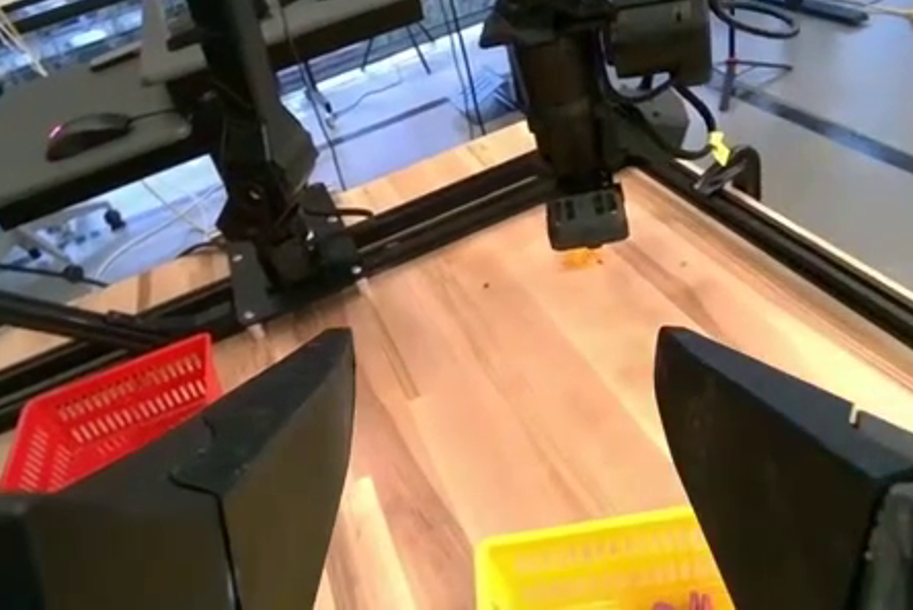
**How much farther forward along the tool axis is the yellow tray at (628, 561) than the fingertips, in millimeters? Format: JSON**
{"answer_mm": 167}

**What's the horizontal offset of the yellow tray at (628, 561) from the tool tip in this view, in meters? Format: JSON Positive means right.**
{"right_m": 0.081}

